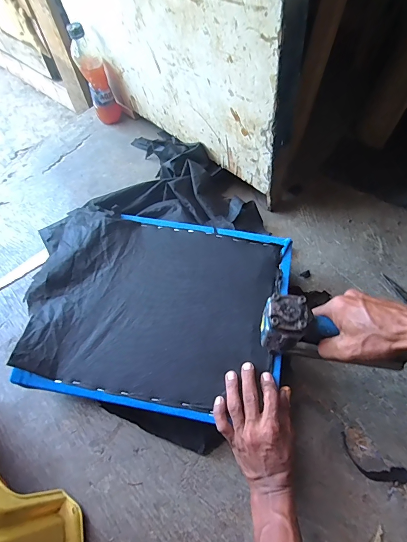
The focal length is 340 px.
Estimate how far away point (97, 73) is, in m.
0.786
